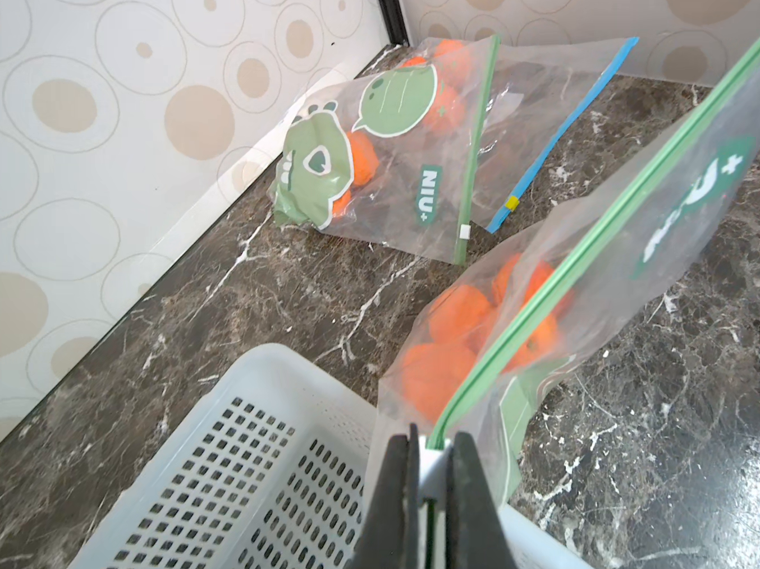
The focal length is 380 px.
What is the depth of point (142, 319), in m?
0.512
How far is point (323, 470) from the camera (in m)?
0.349
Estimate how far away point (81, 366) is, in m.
0.489
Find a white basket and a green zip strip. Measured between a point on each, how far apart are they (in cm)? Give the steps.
White basket: at (243, 500), depth ≈ 33.8 cm
Green zip strip: at (464, 203), depth ≈ 40.7 cm
Difference across the image ≈ 32.6 cm
Depth difference = 40.7 - 33.8 = 6.9 cm
Total distance = sqrt(difference across the image^2 + depth difference^2) = sqrt(32.6^2 + 6.9^2) = 33.3 cm
